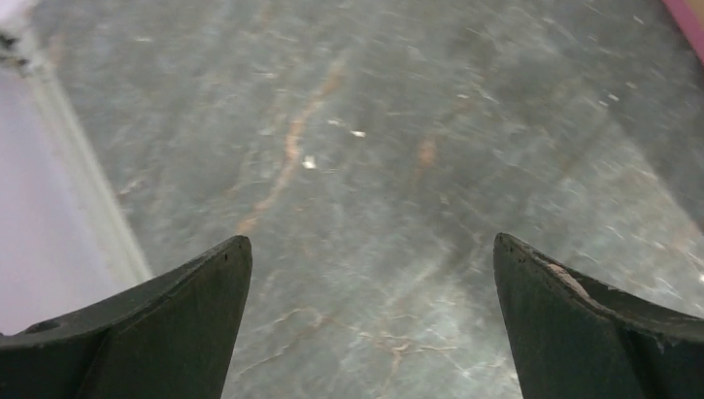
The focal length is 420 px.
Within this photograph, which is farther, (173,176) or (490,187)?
(173,176)

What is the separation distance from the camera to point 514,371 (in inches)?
11.54

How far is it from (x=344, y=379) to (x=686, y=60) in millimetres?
334

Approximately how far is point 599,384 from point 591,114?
25.5 cm

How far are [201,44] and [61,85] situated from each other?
16.7 centimetres

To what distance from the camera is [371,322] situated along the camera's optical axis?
32.7 cm

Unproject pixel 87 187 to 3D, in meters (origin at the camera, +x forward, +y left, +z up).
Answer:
(0.421, 0.256, 0.012)

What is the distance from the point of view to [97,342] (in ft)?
0.229

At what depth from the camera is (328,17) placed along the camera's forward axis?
1.133 feet

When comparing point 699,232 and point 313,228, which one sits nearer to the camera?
point 699,232

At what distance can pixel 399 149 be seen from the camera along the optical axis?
32.3cm

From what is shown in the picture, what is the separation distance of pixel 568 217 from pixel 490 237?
0.055 meters

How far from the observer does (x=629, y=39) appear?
274 mm

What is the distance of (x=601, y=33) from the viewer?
280 millimetres

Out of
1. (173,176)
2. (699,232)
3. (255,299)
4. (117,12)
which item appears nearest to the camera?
(699,232)

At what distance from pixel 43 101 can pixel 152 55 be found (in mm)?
153

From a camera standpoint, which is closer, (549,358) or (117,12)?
(549,358)

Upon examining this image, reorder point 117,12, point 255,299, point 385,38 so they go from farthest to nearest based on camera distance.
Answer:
point 117,12 → point 255,299 → point 385,38

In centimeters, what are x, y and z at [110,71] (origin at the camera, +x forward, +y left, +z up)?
(41.7, 23.4, 12.5)

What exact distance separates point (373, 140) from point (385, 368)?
176 mm

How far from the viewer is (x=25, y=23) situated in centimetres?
46.4

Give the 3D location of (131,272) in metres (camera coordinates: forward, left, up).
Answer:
(0.401, 0.204, -0.067)

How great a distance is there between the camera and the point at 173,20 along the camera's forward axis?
1.294 feet
